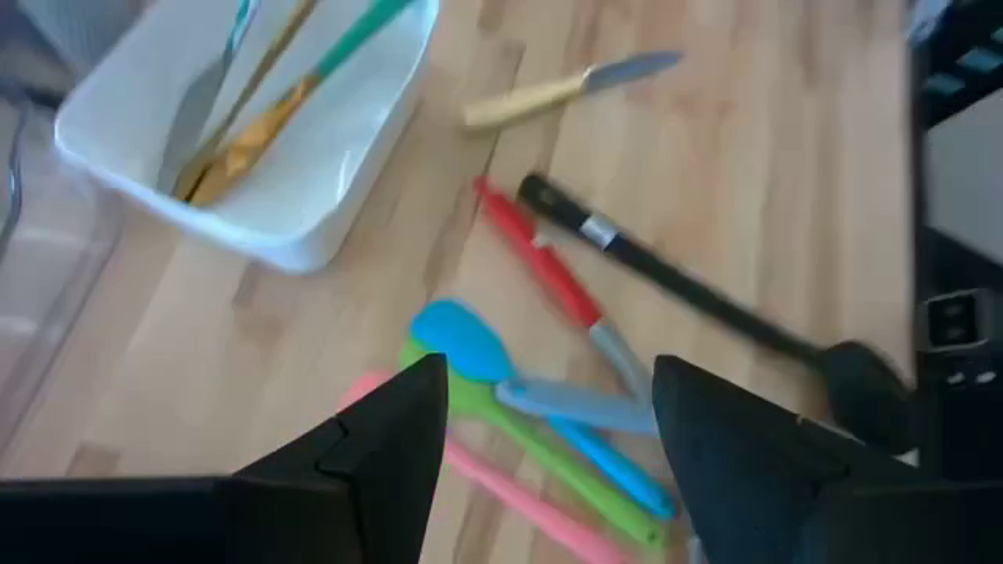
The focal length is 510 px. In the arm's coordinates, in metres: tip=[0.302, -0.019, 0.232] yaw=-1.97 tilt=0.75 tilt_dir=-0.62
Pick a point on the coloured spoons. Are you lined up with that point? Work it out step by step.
Coloured spoons: at (463, 339)
Going straight down, the gripper lands at: (449, 448)
Error right in the picture ≈ 0.005 m
Error up in the picture ≈ 0.067 m
Picture right, in the arm's axes = (cos(yaw), sin(yaw)) = (cos(-1.97), sin(-1.97)) = (-0.389, -0.921)
Picture up, in the arm's axes = (-sin(yaw), cos(yaw)) = (0.921, -0.389)
Move = error right · picture right + error up · picture up = 0.005 · (-0.389, -0.921) + 0.067 · (0.921, -0.389) = (0.060, -0.031) m
New position = tip + move = (0.302, -0.019) + (0.060, -0.031) = (0.362, -0.050) m
Distance to move = √(0.060² + (-0.031)²) = 0.068 m
Lined up (within 0.02 m)? 0.068 ≥ 0.02, so no
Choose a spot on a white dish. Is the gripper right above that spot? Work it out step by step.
White dish: at (314, 198)
Going straight down, the gripper lands at: (449, 448)
Error right in the picture ≈ -0.099 m
Error up in the picture ≈ 0.157 m
Picture right, in the arm's axes = (cos(yaw), sin(yaw)) = (cos(-1.97), sin(-1.97)) = (-0.389, -0.921)
Picture up, in the arm's axes = (-sin(yaw), cos(yaw)) = (0.921, -0.389)
Move = error right · picture right + error up · picture up = -0.099 · (-0.389, -0.921) + 0.157 · (0.921, -0.389) = (0.183, 0.030) m
New position = tip + move = (0.302, -0.019) + (0.183, 0.030) = (0.485, 0.011) m
Distance to move = √(0.183² + 0.030²) = 0.185 m
Lined up (within 0.02 m)? 0.185 ≥ 0.02, so no
